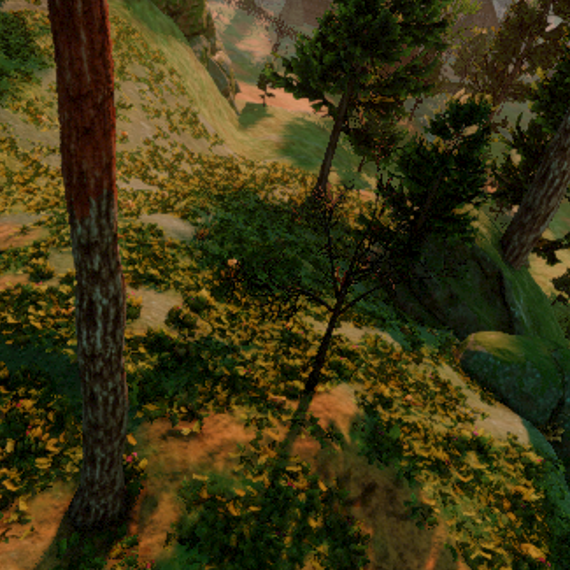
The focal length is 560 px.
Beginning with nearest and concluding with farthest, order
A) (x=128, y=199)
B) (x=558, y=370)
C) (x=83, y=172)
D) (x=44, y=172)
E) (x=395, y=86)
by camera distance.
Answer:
(x=83, y=172) → (x=558, y=370) → (x=128, y=199) → (x=44, y=172) → (x=395, y=86)

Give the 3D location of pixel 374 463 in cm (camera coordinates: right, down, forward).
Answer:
(182, 369, 1128)

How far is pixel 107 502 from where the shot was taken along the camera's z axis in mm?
8453

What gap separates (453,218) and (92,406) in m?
18.4

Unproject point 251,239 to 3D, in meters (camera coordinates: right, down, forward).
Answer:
(-1.21, -1.56, 20.12)

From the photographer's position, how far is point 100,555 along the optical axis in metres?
8.52

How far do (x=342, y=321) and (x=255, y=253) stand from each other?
397 centimetres

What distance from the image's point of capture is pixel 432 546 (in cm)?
1029

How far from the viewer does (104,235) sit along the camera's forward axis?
18.0 feet

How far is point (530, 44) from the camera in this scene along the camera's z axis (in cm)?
5326

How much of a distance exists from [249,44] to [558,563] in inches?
2789

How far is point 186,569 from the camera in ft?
28.5

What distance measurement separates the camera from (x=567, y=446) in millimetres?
16493

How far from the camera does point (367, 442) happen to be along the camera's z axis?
38.6 ft

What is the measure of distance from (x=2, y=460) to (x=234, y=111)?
40604 mm

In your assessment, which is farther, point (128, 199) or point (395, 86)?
point (395, 86)

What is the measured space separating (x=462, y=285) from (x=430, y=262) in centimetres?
164

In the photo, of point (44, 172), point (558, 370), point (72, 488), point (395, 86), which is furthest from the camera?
point (395, 86)

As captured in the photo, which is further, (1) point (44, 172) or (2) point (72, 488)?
(1) point (44, 172)

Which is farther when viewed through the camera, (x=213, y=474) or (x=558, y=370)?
(x=558, y=370)

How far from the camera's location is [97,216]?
17.6 ft

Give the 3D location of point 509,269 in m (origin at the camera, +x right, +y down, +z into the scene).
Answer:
(10.33, -0.65, 26.18)

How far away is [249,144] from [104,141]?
128ft
